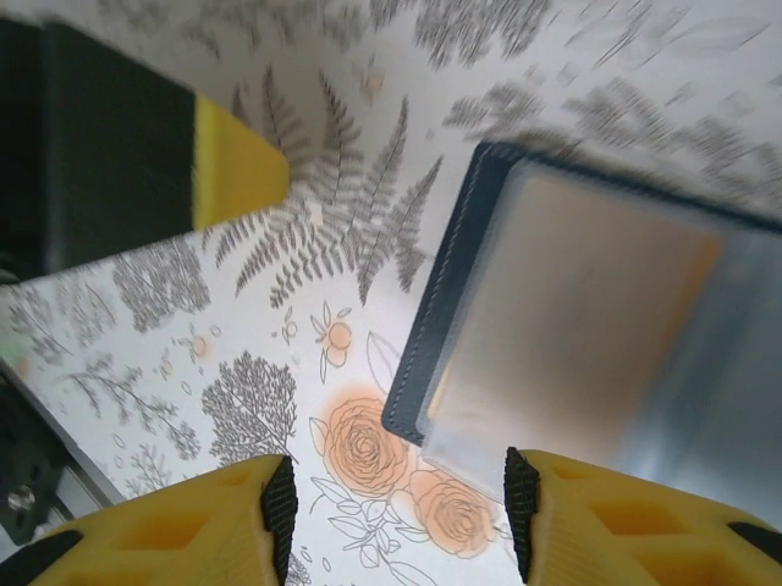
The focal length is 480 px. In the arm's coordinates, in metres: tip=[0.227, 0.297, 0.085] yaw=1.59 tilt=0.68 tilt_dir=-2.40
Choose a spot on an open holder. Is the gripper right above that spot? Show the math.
Open holder: pixel (574, 305)
Where the gripper would land: (494, 414)
Gap right in the picture ~ 0.025 m
Gap up in the picture ~ 0.034 m
Picture right, in the arm's axes = (cos(yaw), sin(yaw)) = (cos(1.59), sin(1.59)) = (-0.019, 1.000)
Picture up, in the arm's axes = (-sin(yaw), cos(yaw)) = (-1.000, -0.019)
Move = gap right * picture right + gap up * picture up = 0.025 * (-0.019, 1.000) + 0.034 * (-1.000, -0.019) = (-0.034, 0.024) m
Goal = tip + move = (0.227, 0.297) + (-0.034, 0.024) = (0.193, 0.321) m
Distance to move = sqrt((-0.034)**2 + 0.024**2) = 0.042 m
Lined up (within 0.02 m)? 0.042 >= 0.02, so no
